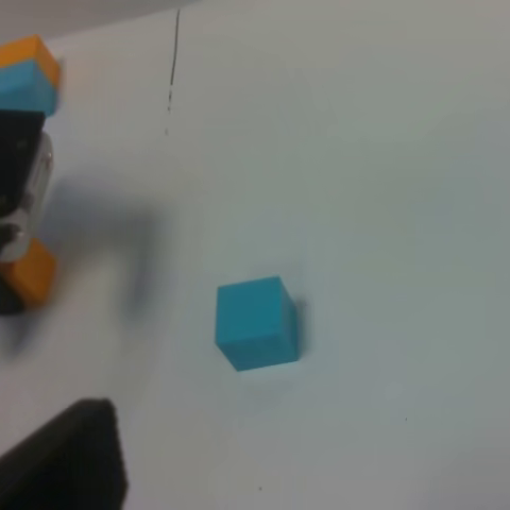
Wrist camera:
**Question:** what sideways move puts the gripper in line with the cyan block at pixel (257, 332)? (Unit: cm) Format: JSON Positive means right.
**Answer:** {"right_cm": -5.1}

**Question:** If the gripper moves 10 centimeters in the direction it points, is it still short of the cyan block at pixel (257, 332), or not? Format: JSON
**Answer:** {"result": true}

